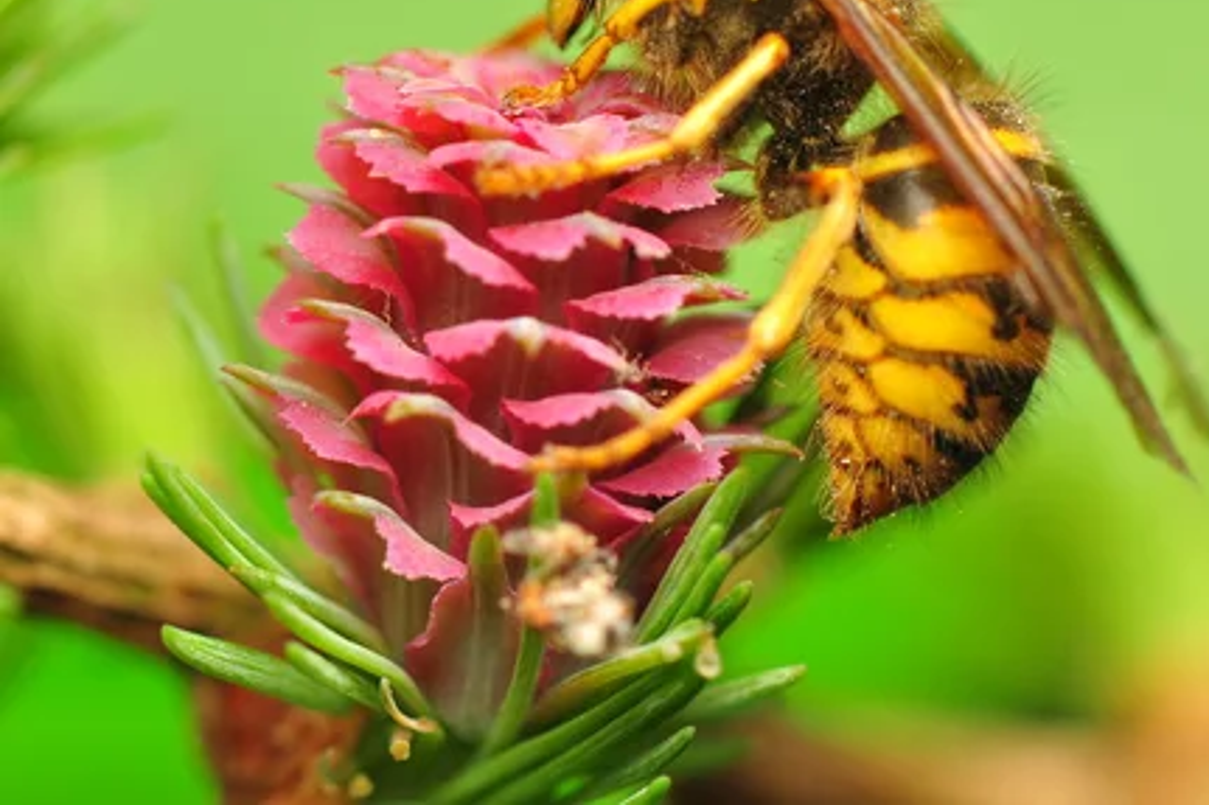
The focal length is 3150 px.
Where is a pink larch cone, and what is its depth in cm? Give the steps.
Location: (483, 346)
Edges: (422, 688), (545, 65)
Apparent size = sqrt((545 - 422)**2 + (688 - 65)**2) = 635 px
Actual size ~ 1.1 cm
Distance = focal length * actual size / apparent size = 3150 * 1.1 / 635 = 5.5 cm
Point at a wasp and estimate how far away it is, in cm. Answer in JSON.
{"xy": [887, 194], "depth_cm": 6.1}
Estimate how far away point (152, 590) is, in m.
0.06
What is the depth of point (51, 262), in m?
0.07
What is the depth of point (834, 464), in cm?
5.8
